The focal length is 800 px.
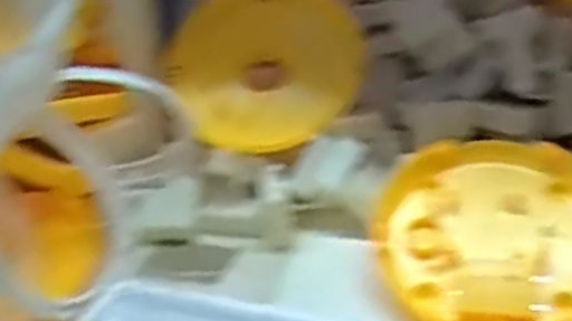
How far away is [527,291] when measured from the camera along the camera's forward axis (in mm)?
607

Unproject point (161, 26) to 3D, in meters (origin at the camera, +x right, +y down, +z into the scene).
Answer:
(-0.122, -0.131, 0.779)

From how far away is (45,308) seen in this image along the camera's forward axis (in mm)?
592

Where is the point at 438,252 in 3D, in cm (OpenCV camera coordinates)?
(12.0, 7.2, 63.6)

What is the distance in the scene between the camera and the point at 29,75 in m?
0.558

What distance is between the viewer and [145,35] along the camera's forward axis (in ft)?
2.498

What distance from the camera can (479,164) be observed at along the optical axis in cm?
66.6

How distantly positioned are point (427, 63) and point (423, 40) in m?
0.022

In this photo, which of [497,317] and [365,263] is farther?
[365,263]

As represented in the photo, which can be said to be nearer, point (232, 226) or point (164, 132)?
point (232, 226)

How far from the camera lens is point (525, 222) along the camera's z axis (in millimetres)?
638

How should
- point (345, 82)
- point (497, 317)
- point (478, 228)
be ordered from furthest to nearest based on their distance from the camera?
point (345, 82)
point (478, 228)
point (497, 317)

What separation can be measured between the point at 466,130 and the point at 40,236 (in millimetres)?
397

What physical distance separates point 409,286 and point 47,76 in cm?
32.4

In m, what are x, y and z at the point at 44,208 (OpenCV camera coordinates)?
(-0.213, 0.042, 0.697)

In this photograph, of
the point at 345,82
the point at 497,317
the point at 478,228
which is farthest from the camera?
the point at 345,82

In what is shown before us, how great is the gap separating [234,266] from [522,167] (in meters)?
0.261

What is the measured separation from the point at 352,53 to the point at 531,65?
0.163m

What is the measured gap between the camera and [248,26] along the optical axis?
0.762 m

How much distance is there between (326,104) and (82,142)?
22.3 centimetres

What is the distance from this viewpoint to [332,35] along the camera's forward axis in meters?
0.731

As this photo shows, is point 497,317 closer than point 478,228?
Yes

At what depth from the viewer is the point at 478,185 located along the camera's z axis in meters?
0.665
